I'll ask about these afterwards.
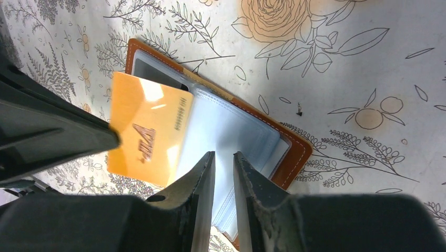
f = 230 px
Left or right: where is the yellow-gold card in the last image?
Left
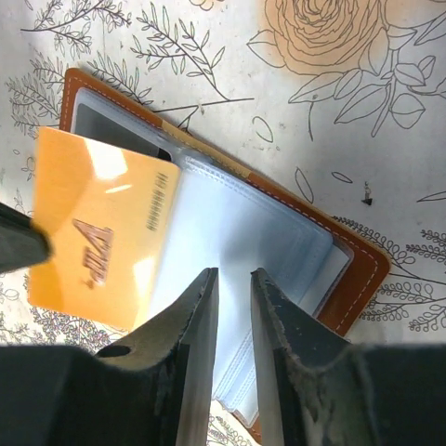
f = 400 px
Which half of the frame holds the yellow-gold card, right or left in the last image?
Left
